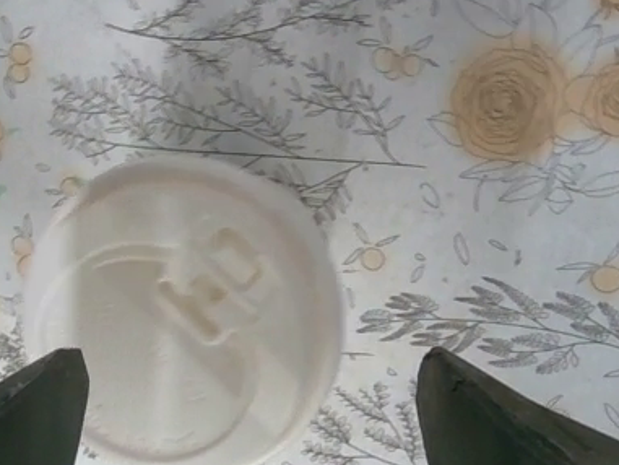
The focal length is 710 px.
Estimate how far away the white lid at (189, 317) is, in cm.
19.1
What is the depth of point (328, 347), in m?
0.184
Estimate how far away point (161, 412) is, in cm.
18.6
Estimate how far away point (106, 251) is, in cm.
17.9
